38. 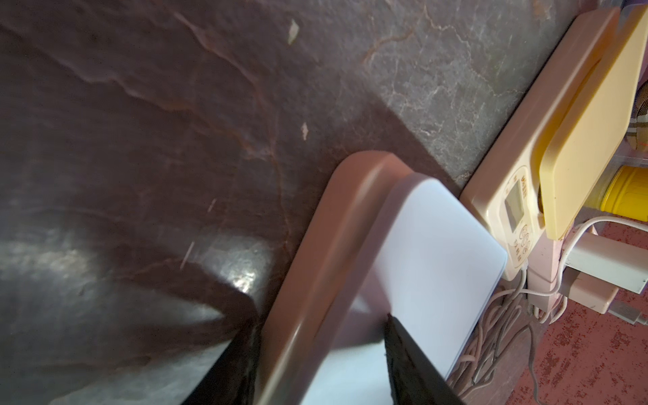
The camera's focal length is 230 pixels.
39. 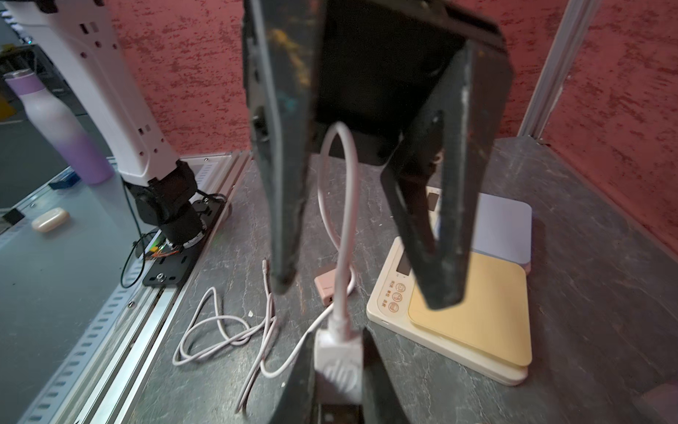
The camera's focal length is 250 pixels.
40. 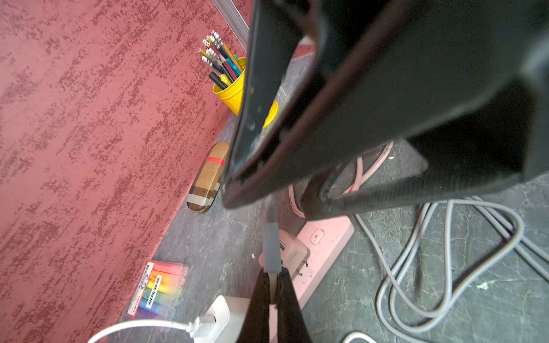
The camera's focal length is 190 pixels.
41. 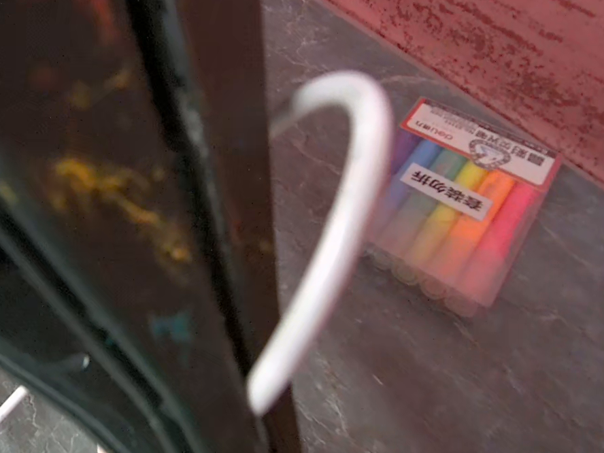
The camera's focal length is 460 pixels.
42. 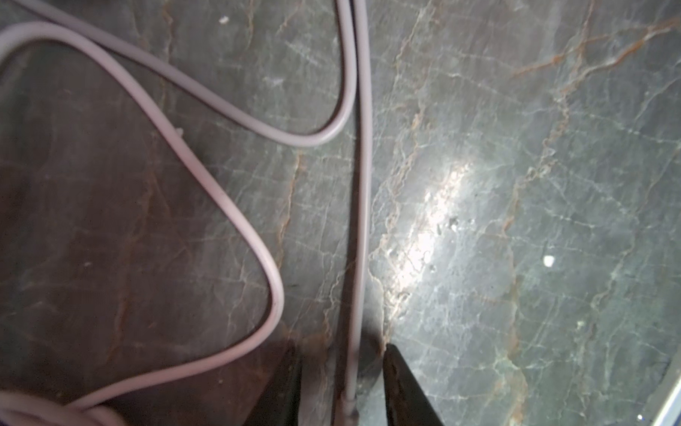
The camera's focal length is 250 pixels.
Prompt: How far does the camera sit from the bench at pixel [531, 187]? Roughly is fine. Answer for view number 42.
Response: roughly 99 mm

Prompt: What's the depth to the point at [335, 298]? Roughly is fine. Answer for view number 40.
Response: roughly 210 mm

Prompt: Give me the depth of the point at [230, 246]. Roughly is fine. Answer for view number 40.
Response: roughly 330 mm

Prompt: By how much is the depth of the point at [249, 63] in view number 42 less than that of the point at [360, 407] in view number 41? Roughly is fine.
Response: 153 mm

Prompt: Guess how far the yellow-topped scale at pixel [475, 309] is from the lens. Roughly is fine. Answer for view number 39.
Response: roughly 297 mm

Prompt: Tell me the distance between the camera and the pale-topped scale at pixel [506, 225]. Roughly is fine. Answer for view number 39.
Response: roughly 383 mm

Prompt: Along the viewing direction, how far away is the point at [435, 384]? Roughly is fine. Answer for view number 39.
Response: roughly 278 mm

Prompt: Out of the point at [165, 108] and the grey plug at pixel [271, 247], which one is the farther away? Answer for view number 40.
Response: the point at [165, 108]

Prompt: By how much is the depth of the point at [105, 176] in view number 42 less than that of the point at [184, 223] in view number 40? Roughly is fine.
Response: 352 mm

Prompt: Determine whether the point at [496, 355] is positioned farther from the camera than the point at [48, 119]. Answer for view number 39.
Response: nope

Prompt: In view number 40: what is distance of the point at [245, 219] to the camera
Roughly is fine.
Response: roughly 341 mm

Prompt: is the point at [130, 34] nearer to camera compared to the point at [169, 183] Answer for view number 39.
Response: nope

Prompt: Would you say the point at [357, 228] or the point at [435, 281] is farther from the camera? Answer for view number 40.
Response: the point at [357, 228]

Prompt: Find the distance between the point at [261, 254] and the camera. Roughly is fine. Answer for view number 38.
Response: roughly 91 mm

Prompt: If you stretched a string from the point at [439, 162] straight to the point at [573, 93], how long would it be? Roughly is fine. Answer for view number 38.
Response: roughly 104 mm

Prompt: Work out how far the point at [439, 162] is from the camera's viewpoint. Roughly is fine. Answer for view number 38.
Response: roughly 133 mm

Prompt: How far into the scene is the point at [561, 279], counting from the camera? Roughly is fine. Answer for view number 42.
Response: roughly 103 mm

